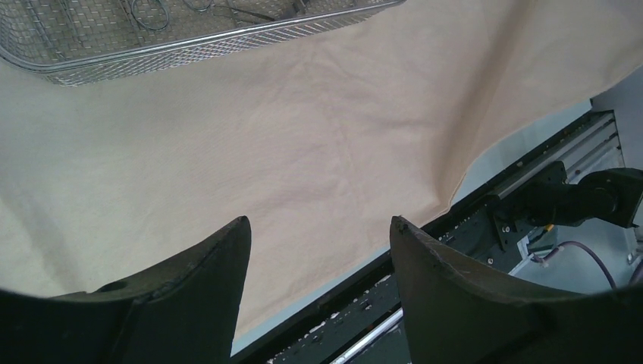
Q: What side-to-side motion aligns the claw with the beige cloth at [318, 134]?
A: 0.3 centimeters to the left
Q: How much approach distance remains between the fingertips and the beige cloth?
A: 18.7 centimeters
